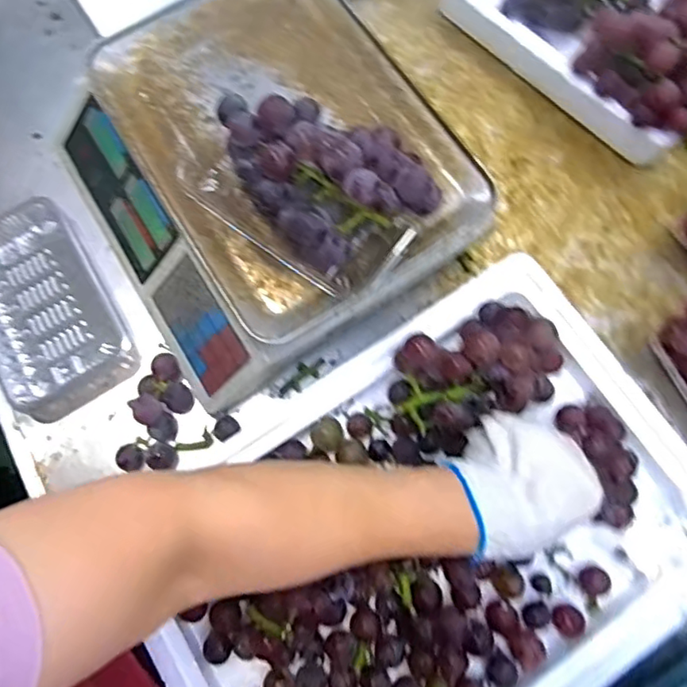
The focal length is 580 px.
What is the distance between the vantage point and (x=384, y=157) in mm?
393

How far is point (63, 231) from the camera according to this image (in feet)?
1.811

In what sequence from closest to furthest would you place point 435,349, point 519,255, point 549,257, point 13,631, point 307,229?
point 13,631
point 307,229
point 435,349
point 519,255
point 549,257

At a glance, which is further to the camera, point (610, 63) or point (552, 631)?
point (610, 63)

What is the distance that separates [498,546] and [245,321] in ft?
0.756

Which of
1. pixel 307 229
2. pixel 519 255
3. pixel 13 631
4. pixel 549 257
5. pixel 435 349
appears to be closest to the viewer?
pixel 13 631

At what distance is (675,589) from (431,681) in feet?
0.670

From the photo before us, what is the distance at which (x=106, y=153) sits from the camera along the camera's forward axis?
524mm

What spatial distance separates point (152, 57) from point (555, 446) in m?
0.468

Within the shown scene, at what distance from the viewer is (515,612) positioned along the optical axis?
1.712 feet

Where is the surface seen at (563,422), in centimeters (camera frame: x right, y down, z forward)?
(19.1, 6.5, 55.4)

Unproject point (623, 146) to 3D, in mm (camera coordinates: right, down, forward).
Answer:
(288, -208, 617)

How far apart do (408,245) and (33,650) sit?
0.356m

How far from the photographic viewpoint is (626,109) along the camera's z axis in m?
0.589

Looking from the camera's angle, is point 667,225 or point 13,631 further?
point 667,225

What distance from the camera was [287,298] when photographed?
463 mm

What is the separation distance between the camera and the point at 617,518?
528 millimetres

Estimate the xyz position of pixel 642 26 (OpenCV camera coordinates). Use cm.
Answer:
(27.9, -29.9, 54.3)

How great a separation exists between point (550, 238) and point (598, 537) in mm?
280

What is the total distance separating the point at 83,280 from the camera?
0.543 m

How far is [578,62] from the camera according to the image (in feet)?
1.971

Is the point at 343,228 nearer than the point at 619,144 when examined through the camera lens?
Yes

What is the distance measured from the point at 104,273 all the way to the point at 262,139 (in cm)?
23.3
